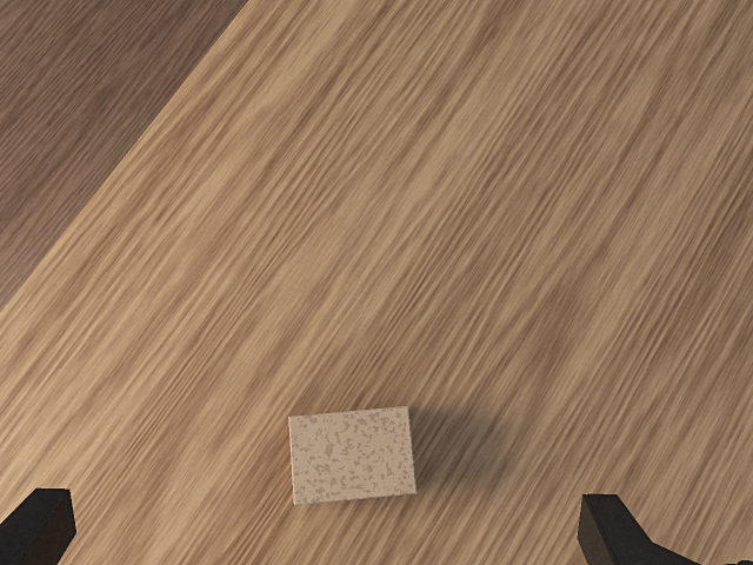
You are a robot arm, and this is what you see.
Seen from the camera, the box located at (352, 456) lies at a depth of 42 centimetres.
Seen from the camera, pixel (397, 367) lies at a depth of 47 centimetres.
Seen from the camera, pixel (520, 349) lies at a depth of 47 centimetres.
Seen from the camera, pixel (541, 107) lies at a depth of 51 centimetres.
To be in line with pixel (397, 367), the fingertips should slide 2 centimetres to the right.
